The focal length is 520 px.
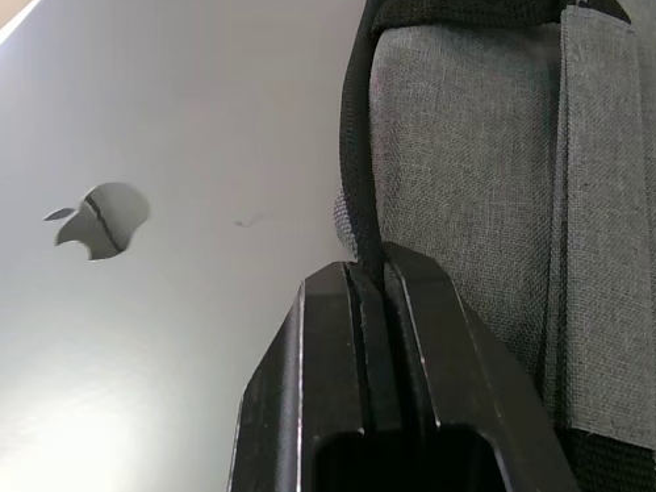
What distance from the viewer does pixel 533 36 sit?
13.1cm

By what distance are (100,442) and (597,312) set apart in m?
0.09

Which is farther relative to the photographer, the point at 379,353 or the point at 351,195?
the point at 351,195

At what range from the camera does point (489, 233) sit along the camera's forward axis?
104mm

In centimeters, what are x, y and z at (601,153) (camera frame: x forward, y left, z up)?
(10.4, -5.5, 1.9)

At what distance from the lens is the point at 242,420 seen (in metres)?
0.06

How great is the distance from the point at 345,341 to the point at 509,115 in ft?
0.25

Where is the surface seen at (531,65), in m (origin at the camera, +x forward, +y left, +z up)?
(0.126, -0.050, 0.044)

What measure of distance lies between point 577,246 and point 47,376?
0.342ft

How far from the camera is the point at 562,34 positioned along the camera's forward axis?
11.9cm

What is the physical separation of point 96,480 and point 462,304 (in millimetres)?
71

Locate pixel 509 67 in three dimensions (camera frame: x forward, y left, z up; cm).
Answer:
(12.5, -4.4, 4.3)

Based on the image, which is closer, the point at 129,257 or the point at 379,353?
the point at 379,353

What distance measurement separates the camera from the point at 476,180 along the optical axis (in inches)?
4.29

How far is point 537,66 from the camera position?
0.12 meters

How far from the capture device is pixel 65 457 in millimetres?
95

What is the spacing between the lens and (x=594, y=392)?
81 millimetres

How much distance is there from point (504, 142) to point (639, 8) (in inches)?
3.00

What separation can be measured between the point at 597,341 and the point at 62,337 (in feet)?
0.33

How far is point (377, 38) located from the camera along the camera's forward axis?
12.8cm
